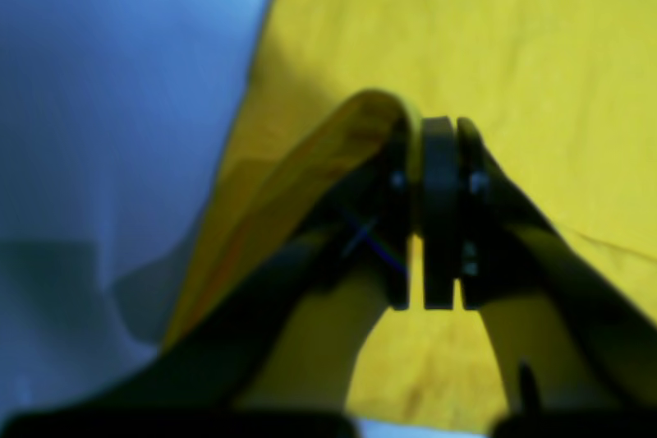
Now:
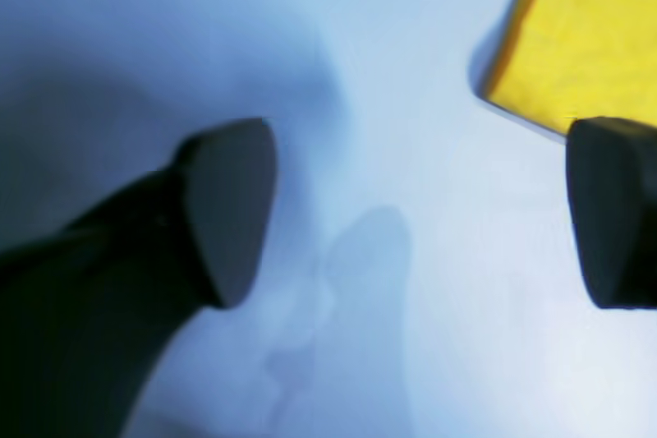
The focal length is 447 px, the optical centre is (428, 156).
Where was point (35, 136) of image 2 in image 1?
out of view
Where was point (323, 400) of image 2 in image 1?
out of view
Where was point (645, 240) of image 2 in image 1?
on the gripper
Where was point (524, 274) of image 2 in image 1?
out of view
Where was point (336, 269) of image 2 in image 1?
out of view
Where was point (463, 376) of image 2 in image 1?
out of view
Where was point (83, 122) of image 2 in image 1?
out of view
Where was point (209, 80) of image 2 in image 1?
out of view
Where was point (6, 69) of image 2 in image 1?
out of view
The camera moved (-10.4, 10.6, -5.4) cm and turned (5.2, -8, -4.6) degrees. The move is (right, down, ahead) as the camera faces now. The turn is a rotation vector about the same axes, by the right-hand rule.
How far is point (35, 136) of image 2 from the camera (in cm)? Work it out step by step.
Same point in image 1: out of view, so can't triangulate
Estimated depth ~ 18.3 cm
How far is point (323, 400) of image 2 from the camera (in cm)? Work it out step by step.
Same point in image 1: out of view, so can't triangulate
Estimated depth ~ 17.9 cm
